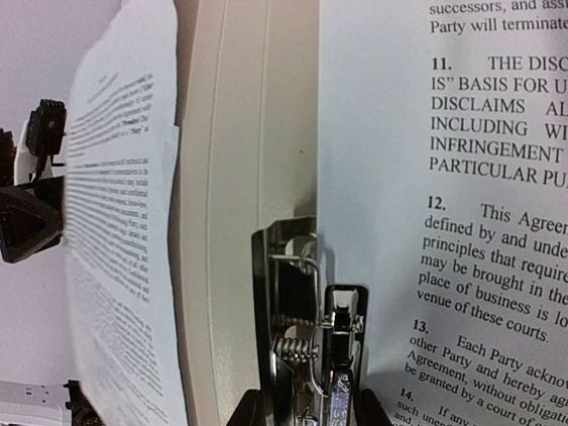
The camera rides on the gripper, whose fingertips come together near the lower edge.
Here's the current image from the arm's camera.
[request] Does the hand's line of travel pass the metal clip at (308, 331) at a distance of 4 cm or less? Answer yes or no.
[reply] Yes
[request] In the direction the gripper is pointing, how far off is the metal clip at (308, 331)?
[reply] The forward offset of the metal clip at (308, 331) from the gripper's fingertips along the gripper's pointing direction is 12 mm.
